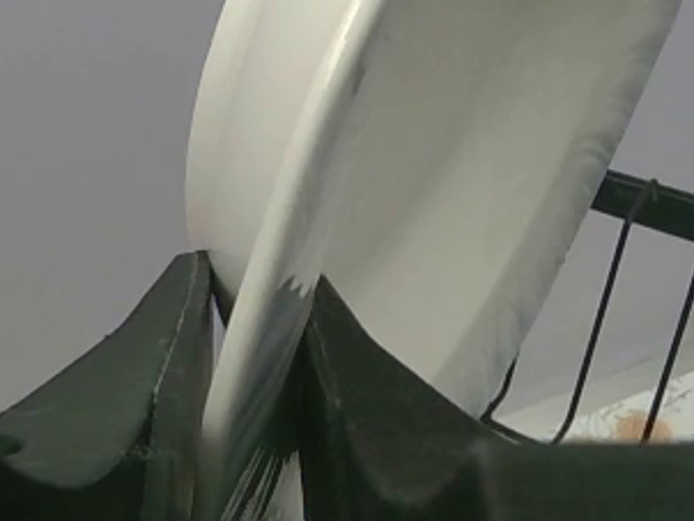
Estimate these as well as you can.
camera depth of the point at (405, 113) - 0.20 metres
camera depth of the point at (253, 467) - 0.12 metres
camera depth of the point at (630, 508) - 0.03 metres
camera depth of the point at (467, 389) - 0.24 metres
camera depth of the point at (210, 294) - 0.13 metres
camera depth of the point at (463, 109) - 0.22 metres
